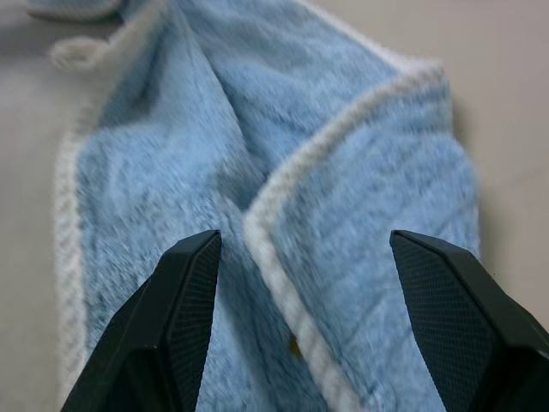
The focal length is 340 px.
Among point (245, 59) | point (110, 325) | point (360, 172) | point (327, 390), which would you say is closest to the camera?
point (110, 325)

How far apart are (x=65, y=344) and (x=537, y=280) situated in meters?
0.152

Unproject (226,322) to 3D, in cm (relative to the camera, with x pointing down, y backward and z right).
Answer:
(3.3, -9.7, -1.2)

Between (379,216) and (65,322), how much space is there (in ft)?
0.356

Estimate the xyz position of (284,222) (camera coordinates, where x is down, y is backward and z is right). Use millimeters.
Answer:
(5, -110, 5)

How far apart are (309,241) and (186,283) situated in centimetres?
5.1

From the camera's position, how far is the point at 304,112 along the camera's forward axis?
14.5 cm

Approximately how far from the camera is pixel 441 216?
0.114m

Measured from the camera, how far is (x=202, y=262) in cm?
8.0

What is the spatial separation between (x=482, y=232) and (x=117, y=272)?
0.408ft

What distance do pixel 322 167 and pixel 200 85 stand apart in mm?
69

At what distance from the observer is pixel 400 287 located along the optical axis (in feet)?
0.337

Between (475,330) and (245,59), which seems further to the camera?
(245,59)

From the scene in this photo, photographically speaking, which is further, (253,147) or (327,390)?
(253,147)

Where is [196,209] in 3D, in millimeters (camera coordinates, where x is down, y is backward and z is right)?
(1, -111, -24)

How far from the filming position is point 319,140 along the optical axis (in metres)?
0.129

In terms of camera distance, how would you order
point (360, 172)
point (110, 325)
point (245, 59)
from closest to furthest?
point (110, 325)
point (360, 172)
point (245, 59)

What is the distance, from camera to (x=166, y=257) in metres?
0.077

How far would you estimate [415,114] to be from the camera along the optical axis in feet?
0.446

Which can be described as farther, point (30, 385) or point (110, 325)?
point (30, 385)

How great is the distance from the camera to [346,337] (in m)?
0.096

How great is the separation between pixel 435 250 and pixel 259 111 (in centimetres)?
10.1

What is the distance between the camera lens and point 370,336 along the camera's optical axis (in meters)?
0.095
